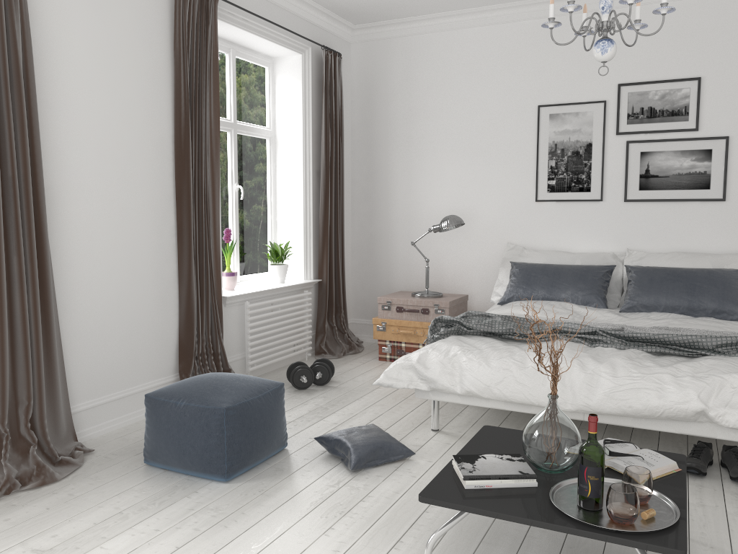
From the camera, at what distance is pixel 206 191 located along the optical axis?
428cm

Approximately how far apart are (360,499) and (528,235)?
3.36m

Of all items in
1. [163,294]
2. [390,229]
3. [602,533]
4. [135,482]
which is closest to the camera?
[602,533]

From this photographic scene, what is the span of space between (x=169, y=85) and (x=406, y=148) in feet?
8.33

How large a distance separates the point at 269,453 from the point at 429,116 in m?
3.69

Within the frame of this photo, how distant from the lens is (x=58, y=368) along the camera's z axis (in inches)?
128

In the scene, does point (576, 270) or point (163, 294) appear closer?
point (163, 294)

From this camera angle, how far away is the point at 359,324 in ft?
20.9

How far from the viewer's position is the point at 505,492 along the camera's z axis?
7.13 feet

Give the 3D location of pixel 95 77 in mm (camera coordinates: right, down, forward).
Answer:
(-1510, -1100, 3528)

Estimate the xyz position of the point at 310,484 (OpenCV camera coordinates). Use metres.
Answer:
(-0.27, 0.97, 2.99)

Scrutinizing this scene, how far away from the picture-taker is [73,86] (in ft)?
11.2

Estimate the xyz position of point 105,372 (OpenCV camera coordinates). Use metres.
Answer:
(-1.52, 0.55, 3.68)

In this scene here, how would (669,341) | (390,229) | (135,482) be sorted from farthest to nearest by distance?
(390,229)
(669,341)
(135,482)

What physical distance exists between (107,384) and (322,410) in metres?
1.30

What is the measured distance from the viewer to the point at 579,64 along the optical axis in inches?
207

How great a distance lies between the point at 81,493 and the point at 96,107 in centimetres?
204

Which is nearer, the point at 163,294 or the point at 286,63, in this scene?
the point at 163,294

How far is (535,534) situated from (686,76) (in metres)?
3.95

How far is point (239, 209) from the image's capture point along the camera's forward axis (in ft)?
17.4

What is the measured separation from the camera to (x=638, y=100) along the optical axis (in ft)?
16.7

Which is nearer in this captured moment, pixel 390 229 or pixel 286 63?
pixel 286 63

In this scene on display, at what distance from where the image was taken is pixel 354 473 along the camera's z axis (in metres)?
3.11
